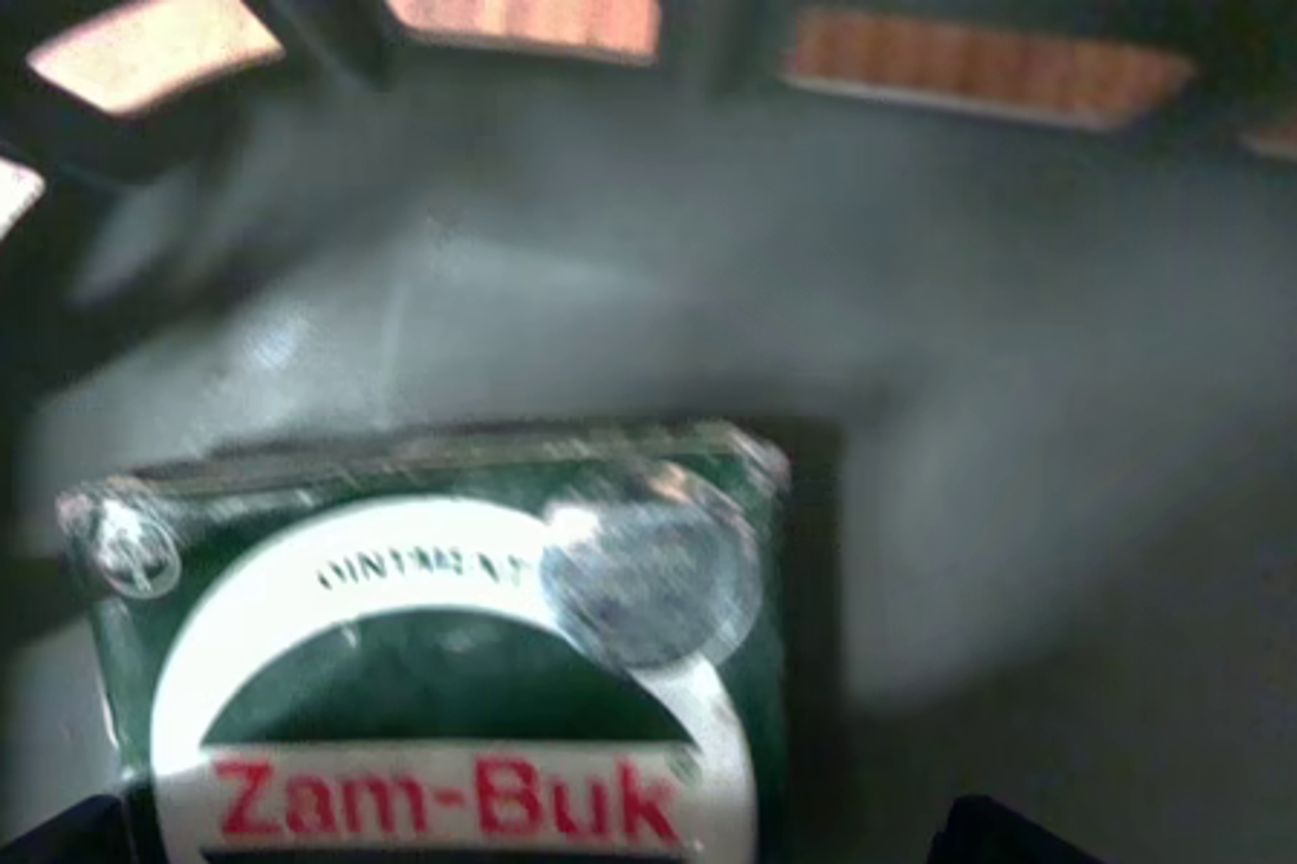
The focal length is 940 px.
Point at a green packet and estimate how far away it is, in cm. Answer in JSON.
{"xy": [440, 634], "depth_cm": 8.5}
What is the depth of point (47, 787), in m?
0.112
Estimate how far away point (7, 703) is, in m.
0.108
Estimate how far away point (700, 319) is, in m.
0.098
